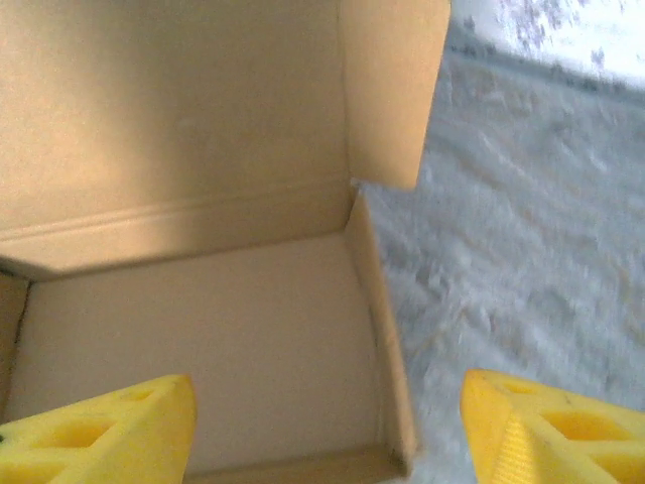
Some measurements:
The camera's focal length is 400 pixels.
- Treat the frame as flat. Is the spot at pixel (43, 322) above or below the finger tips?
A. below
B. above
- B. above
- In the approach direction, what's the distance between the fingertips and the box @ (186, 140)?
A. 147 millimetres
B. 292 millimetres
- A. 147 millimetres
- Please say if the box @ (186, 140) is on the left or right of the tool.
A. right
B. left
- B. left
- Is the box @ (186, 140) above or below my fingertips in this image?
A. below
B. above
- B. above
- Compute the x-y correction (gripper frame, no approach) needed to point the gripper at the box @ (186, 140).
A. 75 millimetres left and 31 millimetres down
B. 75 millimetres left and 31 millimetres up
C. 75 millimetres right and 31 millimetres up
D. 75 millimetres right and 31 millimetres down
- B. 75 millimetres left and 31 millimetres up
